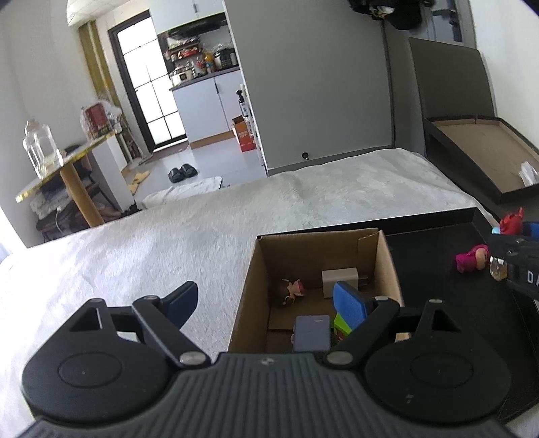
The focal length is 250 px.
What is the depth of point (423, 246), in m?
0.330
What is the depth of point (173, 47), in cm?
207.8
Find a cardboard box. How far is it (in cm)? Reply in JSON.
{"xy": [246, 142], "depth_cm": 195.4}
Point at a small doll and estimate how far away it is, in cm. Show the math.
Location: (283, 292)
Endpoints: (283, 278), (290, 303)
Span in the image = sqrt((290 - 283)^2 + (303 - 278)^2) = 26 px
Actual span: about 3.2 cm
Depth = focal length * actual span / span in the image = 250 * 3.2 / 26 = 30.8 cm
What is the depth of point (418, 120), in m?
1.117
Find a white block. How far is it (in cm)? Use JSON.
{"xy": [330, 277], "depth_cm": 28.8}
